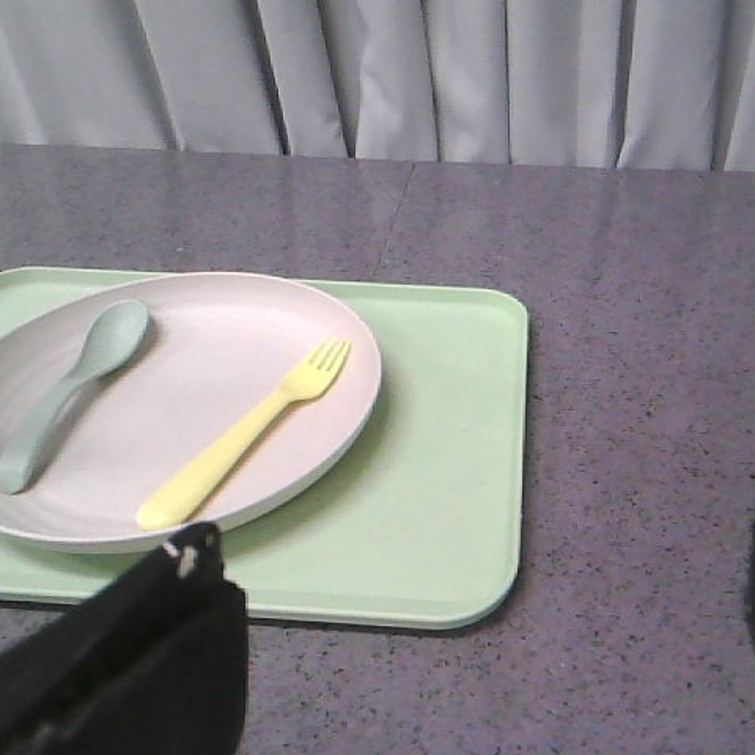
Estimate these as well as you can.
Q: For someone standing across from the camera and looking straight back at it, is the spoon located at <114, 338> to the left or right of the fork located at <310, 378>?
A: right
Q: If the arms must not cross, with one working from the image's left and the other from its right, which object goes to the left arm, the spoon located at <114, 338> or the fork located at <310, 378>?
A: the spoon
